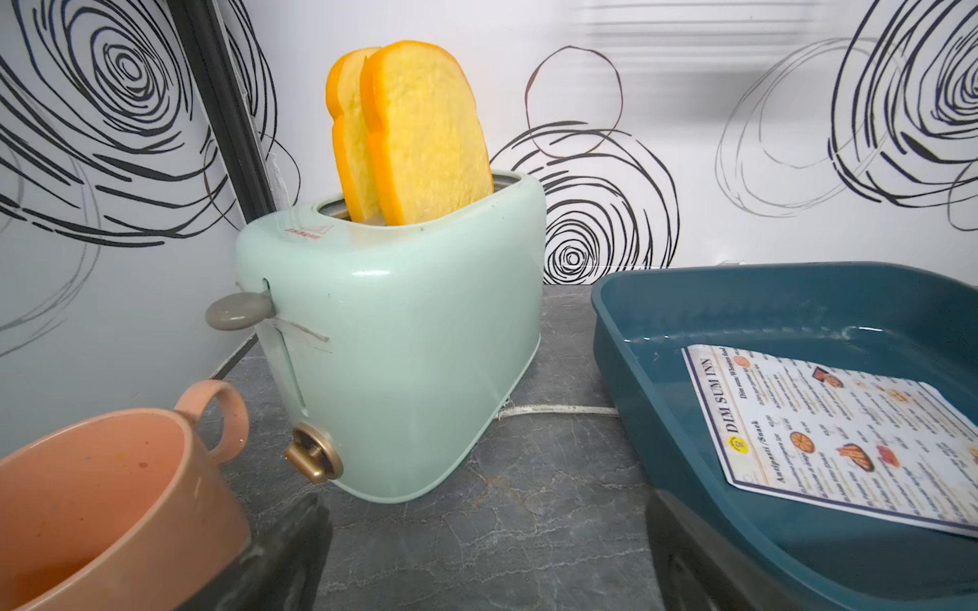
Operator: Estimate the orange ceramic mug's position minus the fingertip point, component-wise along the camera axes x right, y down, z forward, in inches.
Robot: (-5.0, 1.3, 1.4)
Operator: Give the vector from the gripper fingertips to the mint-green plastic toaster in inches, in the camera frame with x right, y down, z forward.
Robot: (-1.6, -1.9, 2.4)
